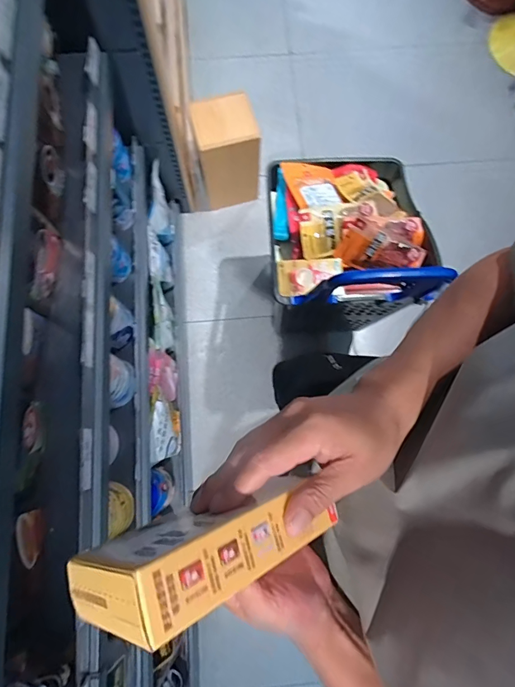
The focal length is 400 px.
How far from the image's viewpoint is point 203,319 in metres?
1.49

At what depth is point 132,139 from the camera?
111.7cm

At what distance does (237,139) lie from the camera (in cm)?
132.4

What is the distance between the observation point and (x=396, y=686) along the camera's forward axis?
267 mm

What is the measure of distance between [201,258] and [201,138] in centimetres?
41.1

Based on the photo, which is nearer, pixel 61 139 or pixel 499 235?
pixel 61 139

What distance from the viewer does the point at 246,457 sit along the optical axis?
0.28 meters

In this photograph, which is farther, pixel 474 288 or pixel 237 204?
pixel 237 204

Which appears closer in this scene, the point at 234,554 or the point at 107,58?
the point at 234,554

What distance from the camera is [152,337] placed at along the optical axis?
3.847ft

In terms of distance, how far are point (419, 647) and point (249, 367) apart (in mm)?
1237

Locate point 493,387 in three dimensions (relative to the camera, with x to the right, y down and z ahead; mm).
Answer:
(152, 28, 260)

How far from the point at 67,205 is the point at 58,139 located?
128 mm

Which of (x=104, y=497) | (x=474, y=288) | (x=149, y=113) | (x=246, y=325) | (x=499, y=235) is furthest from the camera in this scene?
(x=499, y=235)

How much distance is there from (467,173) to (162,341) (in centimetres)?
137.6

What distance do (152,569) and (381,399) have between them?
0.20 metres

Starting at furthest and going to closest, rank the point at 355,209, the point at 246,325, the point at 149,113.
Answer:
the point at 246,325 > the point at 149,113 > the point at 355,209

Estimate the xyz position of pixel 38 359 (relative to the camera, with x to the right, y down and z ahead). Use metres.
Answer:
(-0.396, 0.030, 0.730)

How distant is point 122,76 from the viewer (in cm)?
93.7

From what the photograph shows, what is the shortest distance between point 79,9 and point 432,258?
897 mm

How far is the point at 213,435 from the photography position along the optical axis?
141.0 centimetres

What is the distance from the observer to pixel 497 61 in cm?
179.2

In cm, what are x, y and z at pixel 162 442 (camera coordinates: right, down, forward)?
(-26.7, 27.7, 113.3)
